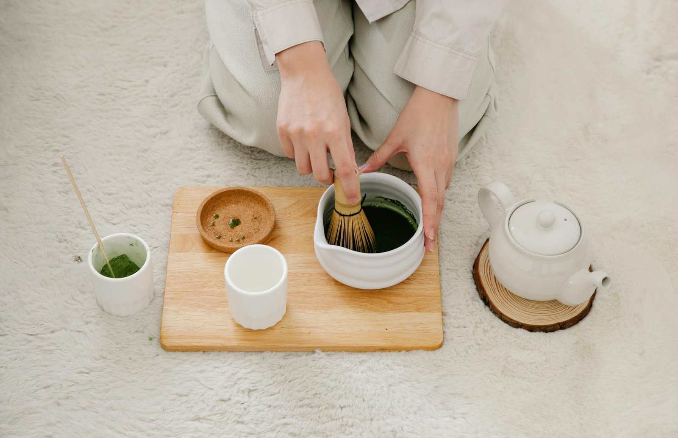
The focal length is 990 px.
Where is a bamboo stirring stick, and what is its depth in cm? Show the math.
Pixel: (87, 213)
Endpoints: (62, 155), (114, 277)
Size in the image = √((114 - 62)² + (277 - 155)²) = 133 px
Actual size ≈ 13.8 cm
Distance from the camera = focal length × actual size / size in the image = 990 × 13.8 / 133 = 102.7 cm
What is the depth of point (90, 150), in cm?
131.4
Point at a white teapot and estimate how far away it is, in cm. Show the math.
Pixel: (539, 249)
Endpoints: (478, 192), (589, 296)
Size in the image = √((589 - 478)² + (296 - 192)²) = 152 px
Actual size ≈ 16.8 cm
Distance from the camera = focal length × actual size / size in the image = 990 × 16.8 / 152 = 109.4 cm
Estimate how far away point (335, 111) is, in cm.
107.4
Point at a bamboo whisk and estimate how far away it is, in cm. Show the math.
Pixel: (350, 222)
Endpoints: (335, 174), (358, 252)
Size in the image = √((358 - 335)² + (252 - 174)²) = 81 px
Actual size ≈ 9.2 cm
Distance from the camera = focal length × actual size / size in the image = 990 × 9.2 / 81 = 112.4 cm
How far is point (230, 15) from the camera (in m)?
1.232
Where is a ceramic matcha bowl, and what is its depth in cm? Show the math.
Pixel: (371, 262)
Endpoints: (345, 284), (404, 182)
Size in the image = √((404 - 345)² + (284 - 182)²) = 118 px
Actual size ≈ 13.3 cm
Distance from the camera = focal length × actual size / size in the image = 990 × 13.3 / 118 = 111.6 cm
